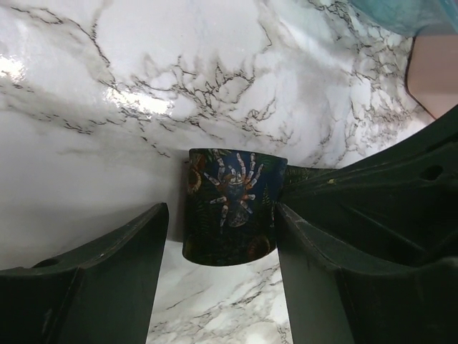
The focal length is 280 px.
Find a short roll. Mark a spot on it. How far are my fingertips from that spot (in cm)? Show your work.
Where the fingertips would meet: at (218, 210), depth: about 14.9 cm
Short roll: at (232, 204), depth: about 13.0 cm
Forward = object depth - fingertip depth = 13.0 - 14.9 = -1.9 cm
Right of the fingertips: about 0.7 cm
Down from the fingertips: about -0.5 cm
Distance = sqrt(forward^2 + right^2 + down^2) = sqrt((-1.9)^2 + 0.7^2 + (-0.5)^2) = 2.1 cm
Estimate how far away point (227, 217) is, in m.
0.130
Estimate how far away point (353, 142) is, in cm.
27.8
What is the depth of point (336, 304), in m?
0.062
